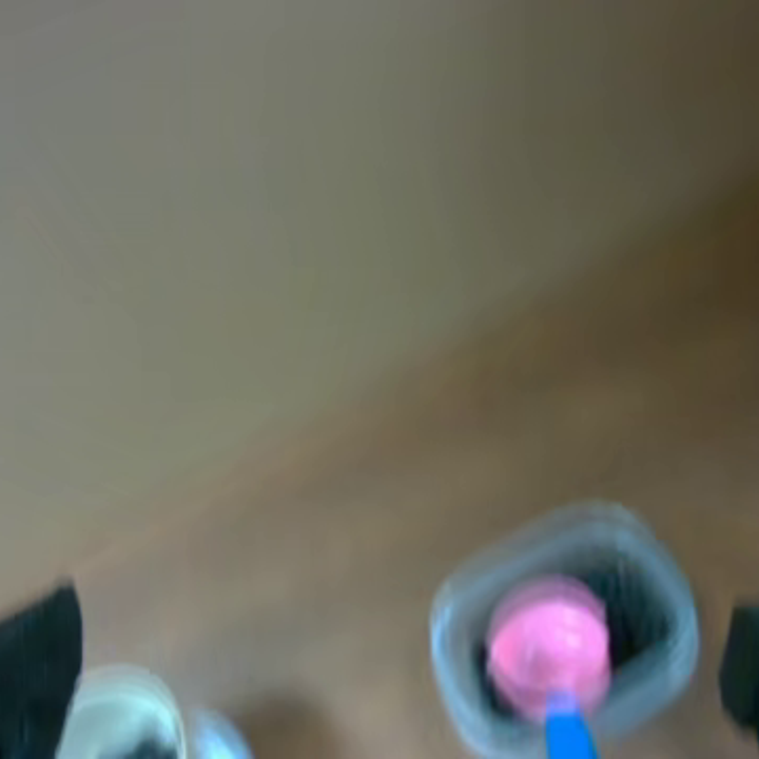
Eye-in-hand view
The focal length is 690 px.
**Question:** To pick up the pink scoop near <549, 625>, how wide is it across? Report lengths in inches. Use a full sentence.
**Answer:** The real-world width of the pink scoop near <549, 625> is close to 2.9 inches.

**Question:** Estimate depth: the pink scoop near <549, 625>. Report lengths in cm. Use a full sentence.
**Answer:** From the viewpoint of this photo, the pink scoop near <549, 625> is 43.9 centimetres away.

